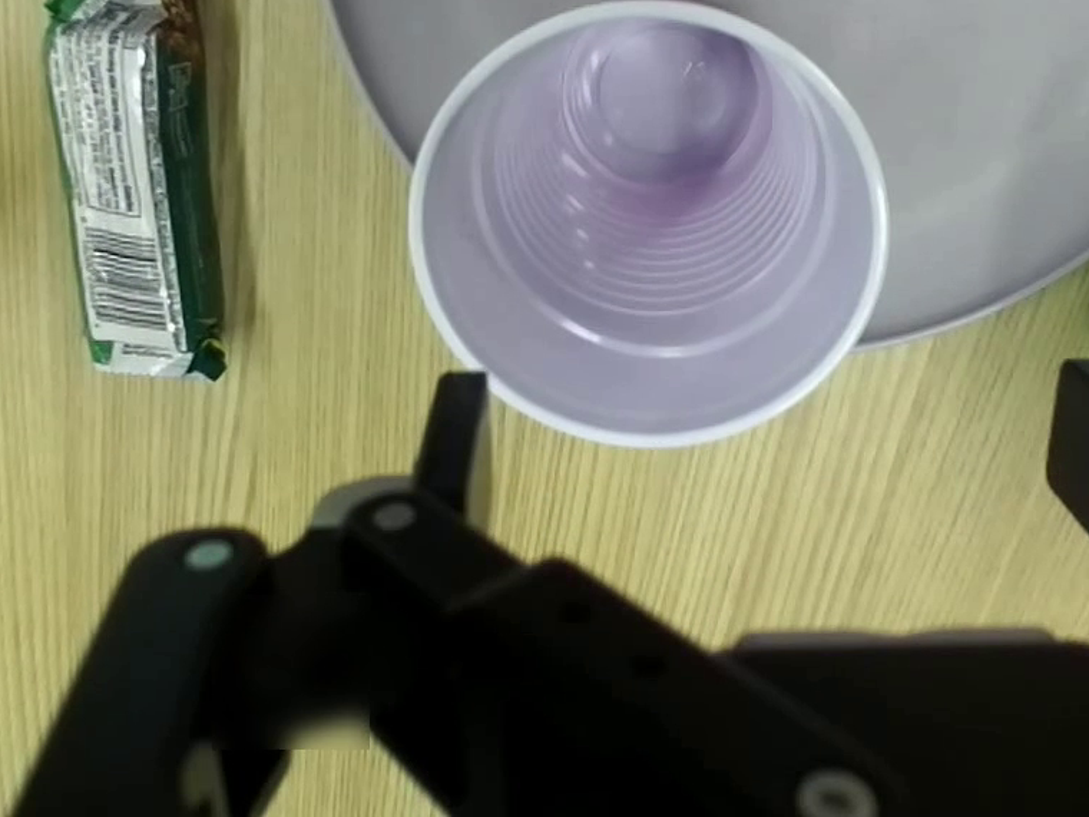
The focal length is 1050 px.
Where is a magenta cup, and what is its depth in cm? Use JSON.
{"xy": [645, 212], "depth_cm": 30.3}
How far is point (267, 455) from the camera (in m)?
0.37
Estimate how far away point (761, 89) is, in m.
0.30
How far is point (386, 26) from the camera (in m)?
0.30
